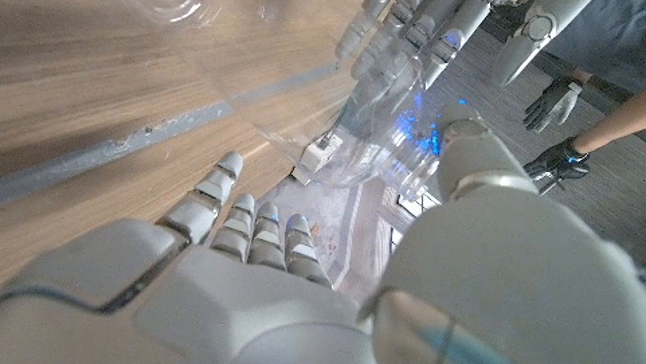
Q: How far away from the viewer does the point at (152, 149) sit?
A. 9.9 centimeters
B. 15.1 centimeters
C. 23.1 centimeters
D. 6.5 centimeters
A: C. 23.1 centimeters
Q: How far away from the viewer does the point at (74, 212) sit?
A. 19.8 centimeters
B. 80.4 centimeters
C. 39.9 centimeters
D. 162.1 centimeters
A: A. 19.8 centimeters
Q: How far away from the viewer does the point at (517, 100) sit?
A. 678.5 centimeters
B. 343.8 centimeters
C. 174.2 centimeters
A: C. 174.2 centimeters
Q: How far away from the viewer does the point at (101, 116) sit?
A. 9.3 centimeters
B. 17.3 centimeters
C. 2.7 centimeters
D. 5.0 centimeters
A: B. 17.3 centimeters
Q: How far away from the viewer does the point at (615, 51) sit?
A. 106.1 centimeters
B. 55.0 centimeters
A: A. 106.1 centimeters
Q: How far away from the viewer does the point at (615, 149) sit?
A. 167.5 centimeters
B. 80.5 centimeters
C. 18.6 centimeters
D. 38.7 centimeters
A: A. 167.5 centimeters
